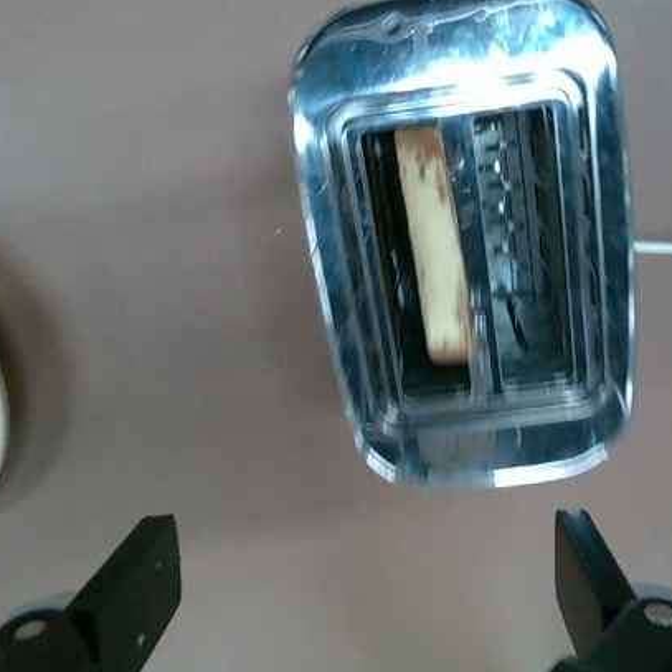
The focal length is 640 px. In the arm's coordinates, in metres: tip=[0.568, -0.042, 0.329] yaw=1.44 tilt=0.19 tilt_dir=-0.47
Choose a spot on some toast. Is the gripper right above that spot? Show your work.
Toast: at (433, 243)
Where the gripper would land: (406, 309)
Gap right in the image ≈ 0.015 m
Gap up in the image ≈ 0.040 m
Image right, in the arm's axes = (cos(yaw), sin(yaw)) = (cos(1.44), sin(1.44)) = (0.130, 0.991)
Image up, in the arm's axes = (-sin(yaw), cos(yaw)) = (-0.991, 0.130)
Move = gap right × image right + gap up × image up = 0.015 × (0.130, 0.991) + 0.040 × (-0.991, 0.130) = (-0.038, 0.020) m
Target = tip + move = (0.568, -0.042) + (-0.038, 0.020) = (0.530, -0.022) m
Distance to move = √((-0.038)² + 0.020²) = 0.043 m
Lined up (within 0.02 m)? 0.043 ≥ 0.02, so no
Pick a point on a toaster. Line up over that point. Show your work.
Toaster: at (458, 223)
Where the gripper would land: (406, 309)
Gap right in the image ≈ 0.026 m
Gap up in the image ≈ 0.048 m
Image right, in the arm's axes = (cos(yaw), sin(yaw)) = (cos(1.44), sin(1.44)) = (0.130, 0.991)
Image up, in the arm's axes = (-sin(yaw), cos(yaw)) = (-0.991, 0.130)
Move = gap right × image right + gap up × image up = 0.026 × (0.130, 0.991) + 0.048 × (-0.991, 0.130) = (-0.044, 0.032) m
Target = tip + move = (0.568, -0.042) + (-0.044, 0.032) = (0.524, -0.010) m
Distance to move = √((-0.044)² + 0.032²) = 0.054 m
Already lined up (within 0.02 m)? 0.054 ≥ 0.02, so no
